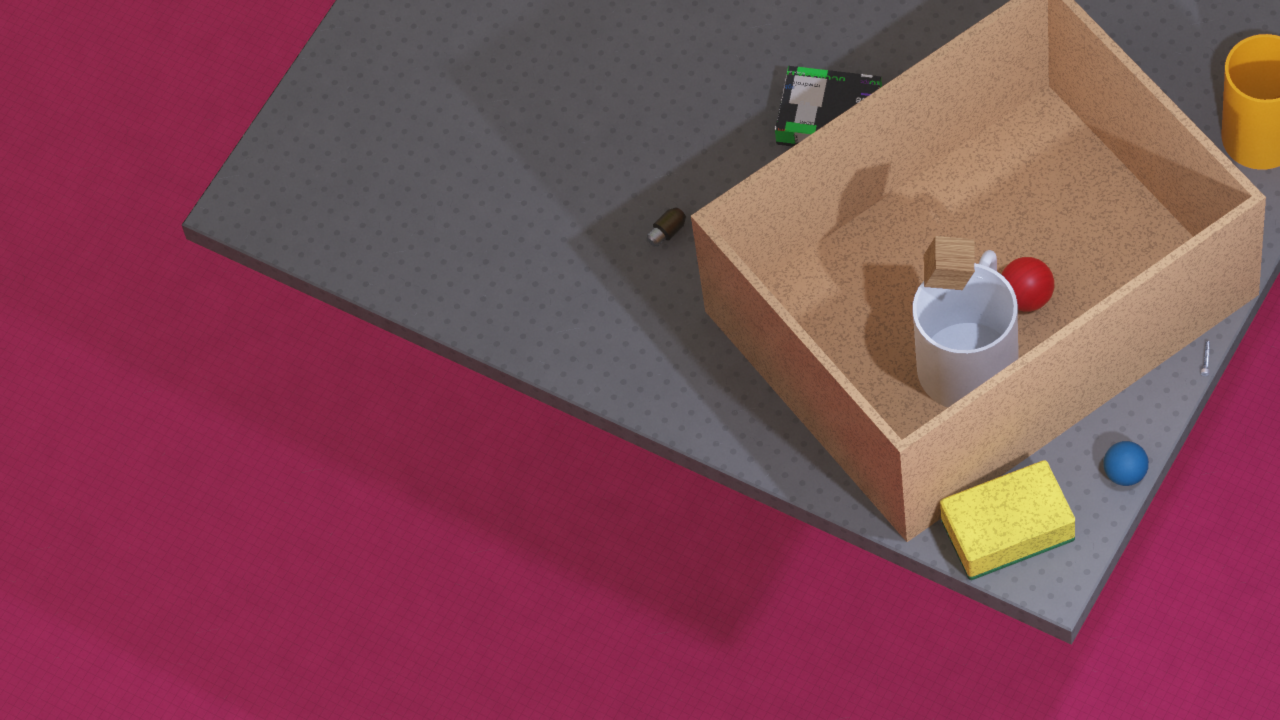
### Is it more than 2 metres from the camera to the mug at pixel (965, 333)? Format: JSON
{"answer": true}

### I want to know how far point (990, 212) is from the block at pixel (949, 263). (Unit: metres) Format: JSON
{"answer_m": 0.21}

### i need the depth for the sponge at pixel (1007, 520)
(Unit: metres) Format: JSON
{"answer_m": 3.83}

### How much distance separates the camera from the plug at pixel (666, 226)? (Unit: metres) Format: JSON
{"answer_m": 4.02}

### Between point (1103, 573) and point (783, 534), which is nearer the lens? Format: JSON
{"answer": "point (1103, 573)"}

